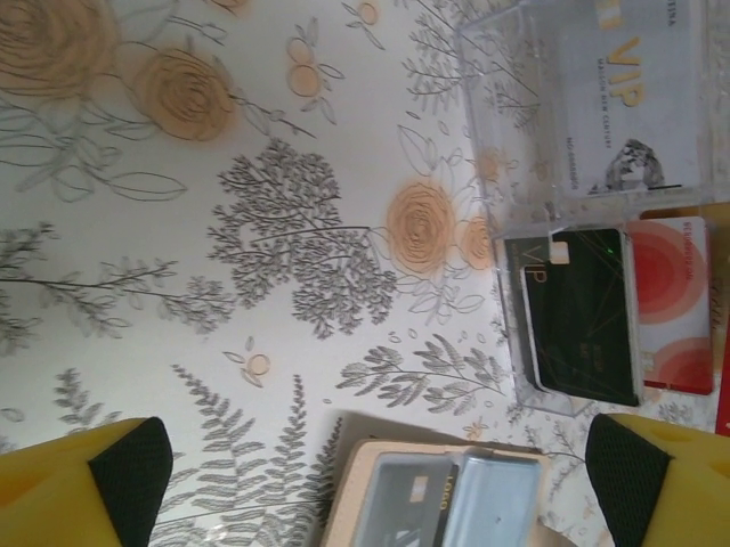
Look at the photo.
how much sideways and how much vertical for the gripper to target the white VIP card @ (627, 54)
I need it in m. right 0.111; up 0.075
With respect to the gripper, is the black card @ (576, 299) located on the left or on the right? right
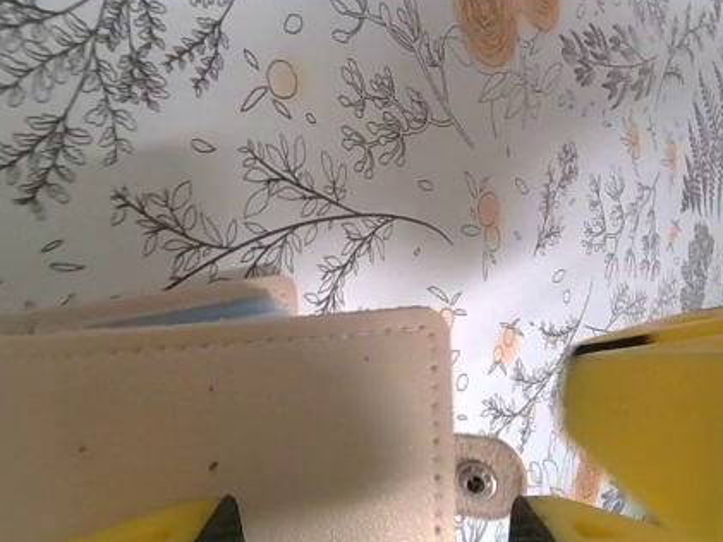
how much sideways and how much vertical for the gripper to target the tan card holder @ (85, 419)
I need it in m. left 0.043; up 0.011
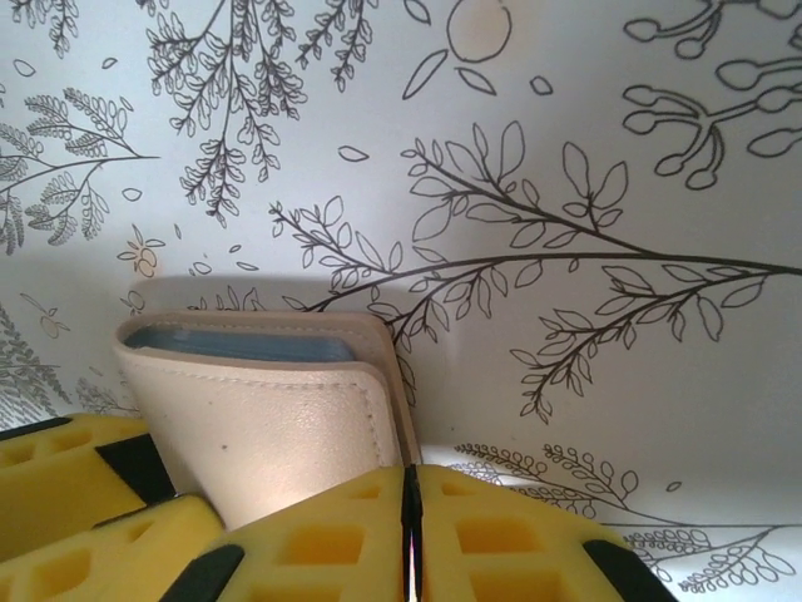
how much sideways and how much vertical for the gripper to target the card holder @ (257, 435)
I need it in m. left 0.031; up 0.004
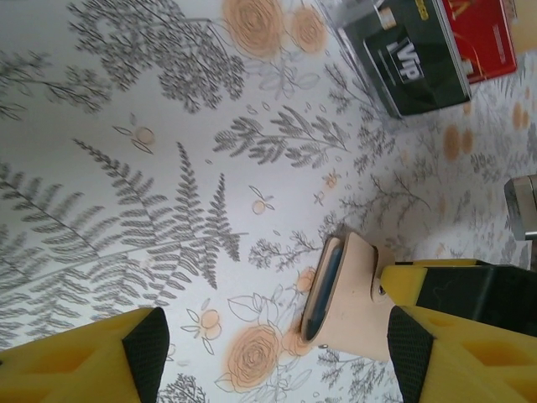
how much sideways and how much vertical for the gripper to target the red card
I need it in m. right 0.130; up 0.085
